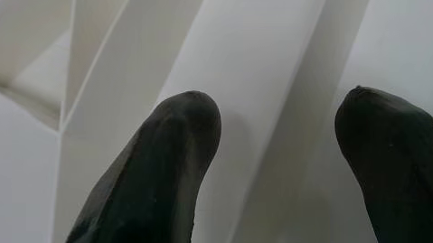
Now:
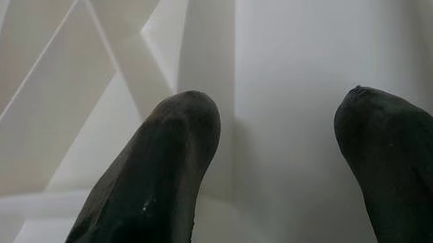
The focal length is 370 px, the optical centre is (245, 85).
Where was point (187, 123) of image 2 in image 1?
on the gripper
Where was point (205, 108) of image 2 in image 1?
on the gripper
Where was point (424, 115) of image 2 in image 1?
on the gripper
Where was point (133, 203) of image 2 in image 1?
on the gripper
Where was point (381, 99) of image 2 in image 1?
on the gripper
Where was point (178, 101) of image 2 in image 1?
on the gripper
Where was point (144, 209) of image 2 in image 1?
on the gripper
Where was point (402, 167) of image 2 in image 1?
on the gripper
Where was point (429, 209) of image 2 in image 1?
on the gripper
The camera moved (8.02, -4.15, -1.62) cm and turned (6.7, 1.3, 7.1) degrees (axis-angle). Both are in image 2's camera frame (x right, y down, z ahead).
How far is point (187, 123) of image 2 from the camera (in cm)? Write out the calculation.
In image 1: it moves with the camera, so can't triangulate
Depth ≈ 7.8 cm
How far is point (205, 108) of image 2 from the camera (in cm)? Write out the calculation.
In image 1: it moves with the camera, so can't triangulate
Depth ≈ 9.2 cm
